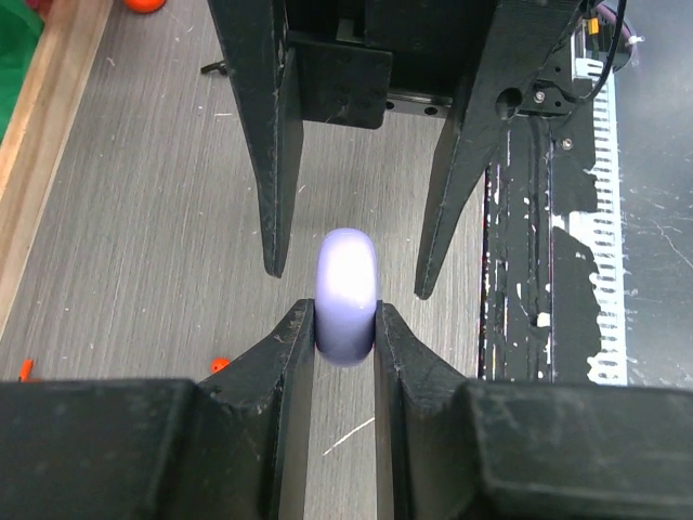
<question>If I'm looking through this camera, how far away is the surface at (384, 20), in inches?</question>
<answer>Seen from the camera, the surface at (384, 20) lies at a depth of 5.6 inches.</answer>
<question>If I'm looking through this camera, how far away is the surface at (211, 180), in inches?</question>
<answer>Seen from the camera, the surface at (211, 180) lies at a depth of 16.1 inches.</answer>
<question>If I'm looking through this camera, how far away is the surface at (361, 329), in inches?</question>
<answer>Seen from the camera, the surface at (361, 329) lies at a depth of 5.2 inches.</answer>
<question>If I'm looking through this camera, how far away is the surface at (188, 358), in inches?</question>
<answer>Seen from the camera, the surface at (188, 358) lies at a depth of 14.6 inches.</answer>
